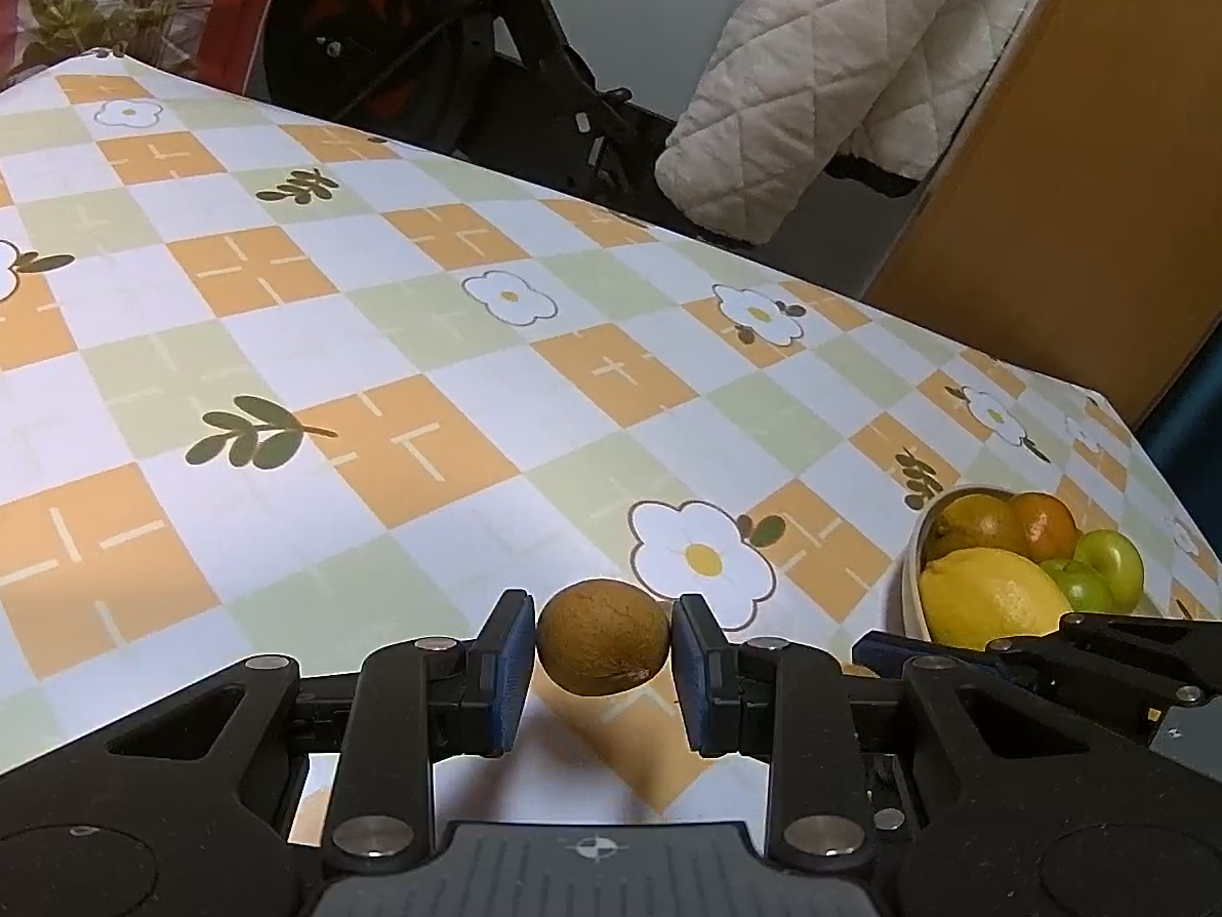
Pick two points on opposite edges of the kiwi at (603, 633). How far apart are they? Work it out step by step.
Real span: about 2.4 cm
Edge pixels: (603, 580), (603, 695)
Span in the image = 695 - 580 = 115 px
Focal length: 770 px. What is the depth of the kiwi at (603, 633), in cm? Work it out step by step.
Distance from the camera = focal length * real span / span in the image = 770 * 2.4 / 115 = 16.1 cm
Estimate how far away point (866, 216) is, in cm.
106.8
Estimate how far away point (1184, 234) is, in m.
0.533
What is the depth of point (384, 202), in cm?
35.6
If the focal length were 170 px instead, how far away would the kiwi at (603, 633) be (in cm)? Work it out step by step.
Distance from the camera = focal length * real span / span in the image = 170 * 2.4 / 115 = 3.5 cm
